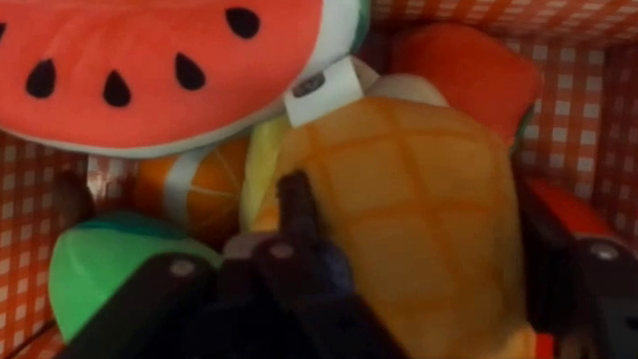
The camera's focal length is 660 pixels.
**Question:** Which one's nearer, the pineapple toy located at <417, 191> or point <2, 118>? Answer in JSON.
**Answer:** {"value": "pineapple toy located at <417, 191>"}

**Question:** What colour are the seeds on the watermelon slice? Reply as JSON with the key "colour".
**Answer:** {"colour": "black"}

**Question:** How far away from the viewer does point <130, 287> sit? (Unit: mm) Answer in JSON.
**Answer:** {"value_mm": 112}

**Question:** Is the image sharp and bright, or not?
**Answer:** No, it is rather dim and slightly blurry.

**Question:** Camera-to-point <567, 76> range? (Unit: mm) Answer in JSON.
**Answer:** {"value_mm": 272}

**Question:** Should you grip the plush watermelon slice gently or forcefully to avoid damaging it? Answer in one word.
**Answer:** Gently

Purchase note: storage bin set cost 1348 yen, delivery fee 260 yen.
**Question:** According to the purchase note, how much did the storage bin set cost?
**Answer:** It cost 1348 yen.

